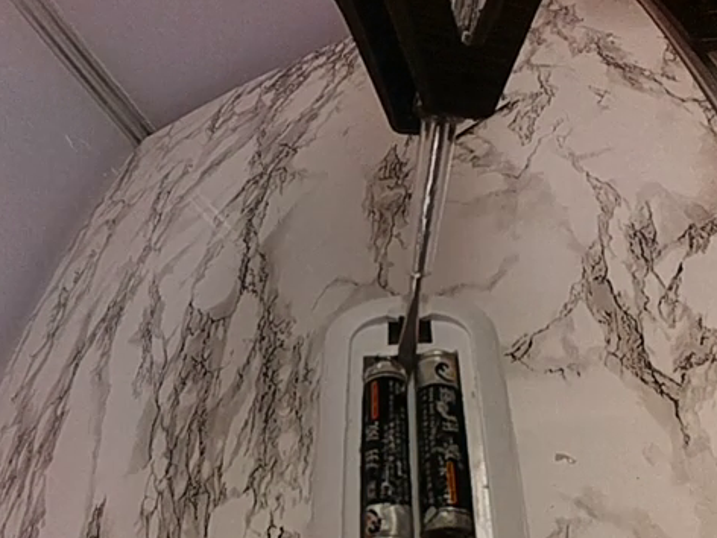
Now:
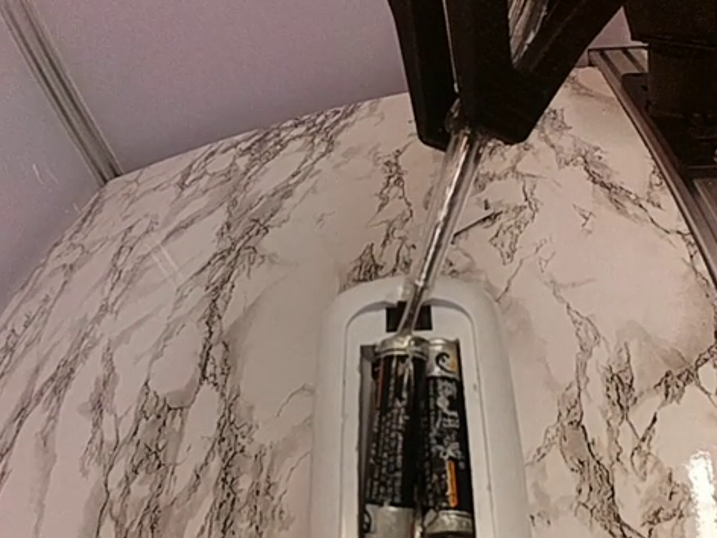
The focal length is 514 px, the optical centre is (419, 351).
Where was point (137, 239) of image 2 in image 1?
[174, 183]
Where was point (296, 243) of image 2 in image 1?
[324, 157]
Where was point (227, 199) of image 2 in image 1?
[256, 132]
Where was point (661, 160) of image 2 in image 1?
[674, 37]
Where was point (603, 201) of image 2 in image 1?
[618, 79]
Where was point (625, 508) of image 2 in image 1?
[655, 355]
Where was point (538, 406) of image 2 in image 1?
[562, 266]
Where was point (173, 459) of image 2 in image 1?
[218, 365]
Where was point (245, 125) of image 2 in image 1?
[269, 64]
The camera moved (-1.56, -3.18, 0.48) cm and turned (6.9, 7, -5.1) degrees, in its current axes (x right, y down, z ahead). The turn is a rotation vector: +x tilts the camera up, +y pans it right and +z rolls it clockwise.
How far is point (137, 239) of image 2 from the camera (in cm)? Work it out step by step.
In image 1: (174, 183)
Lens distortion: too large to triangulate
Depth by eye ~ 47.3 cm
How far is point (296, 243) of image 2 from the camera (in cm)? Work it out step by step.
In image 1: (324, 157)
Lens distortion: too large to triangulate
Depth by eye ~ 37.5 cm
